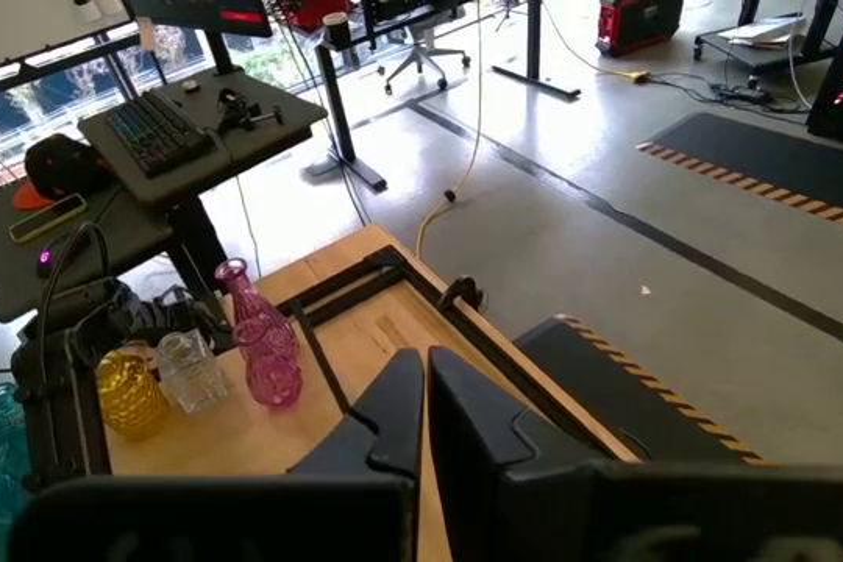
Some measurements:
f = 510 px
How far off is the pink vase @ (x=261, y=336) from the hand's fingertips? -> 0.413 meters
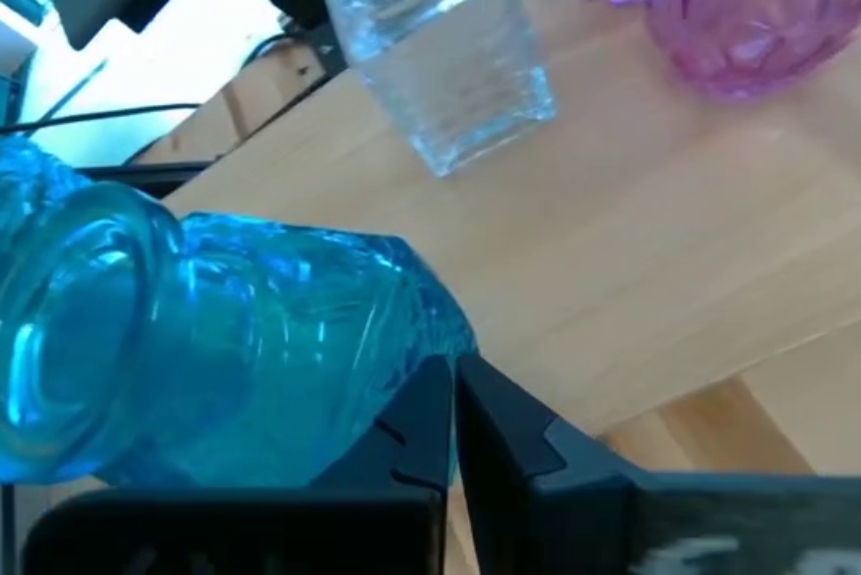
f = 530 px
How far off is the pink vase from the hand's fingertips? -> 0.119 meters
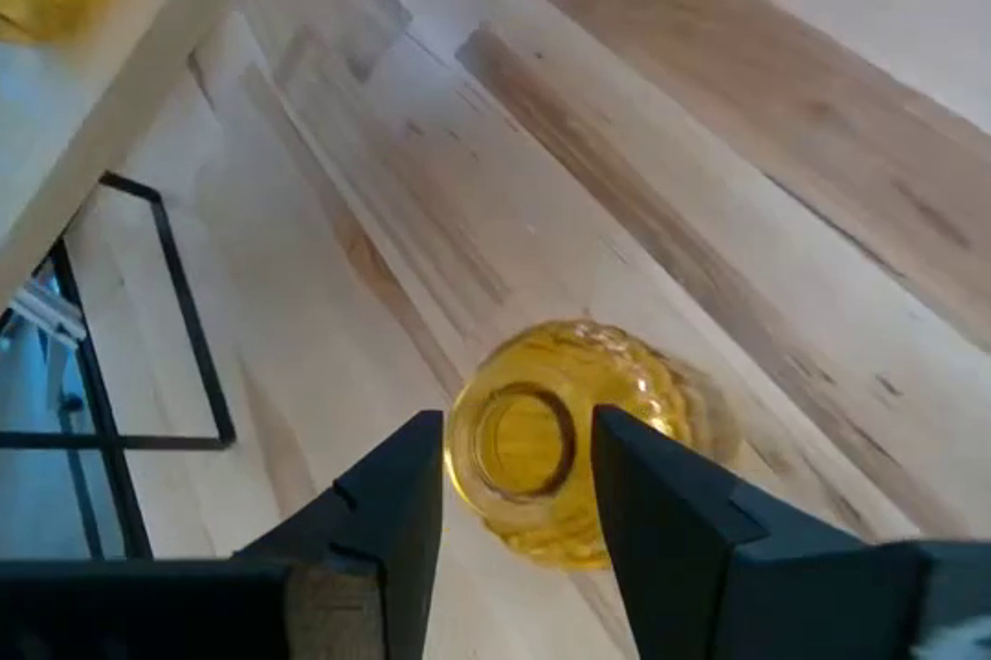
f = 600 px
How far off is the yellow vase @ (x=573, y=365) from the hand's fingertips? -> 0.028 meters
